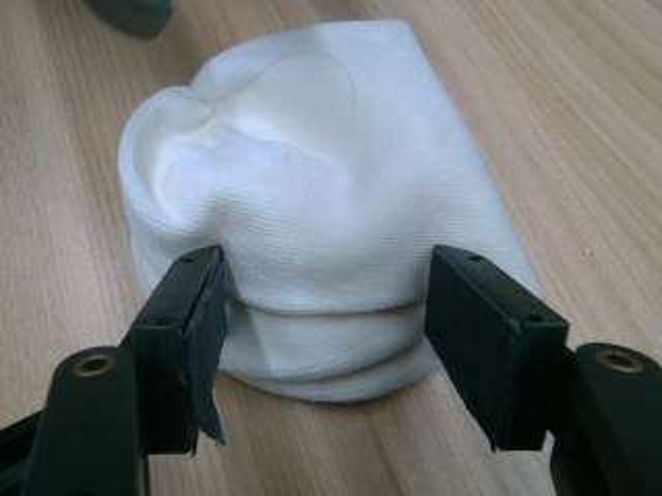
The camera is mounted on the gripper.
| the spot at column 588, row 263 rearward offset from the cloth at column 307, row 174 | 4.2 cm |
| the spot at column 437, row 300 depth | 8.7 cm |
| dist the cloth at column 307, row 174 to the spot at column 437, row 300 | 3.5 cm |
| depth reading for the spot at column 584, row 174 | 14.5 cm |
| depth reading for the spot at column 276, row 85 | 9.8 cm |
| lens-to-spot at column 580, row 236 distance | 13.5 cm |
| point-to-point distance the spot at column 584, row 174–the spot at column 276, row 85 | 10.2 cm |
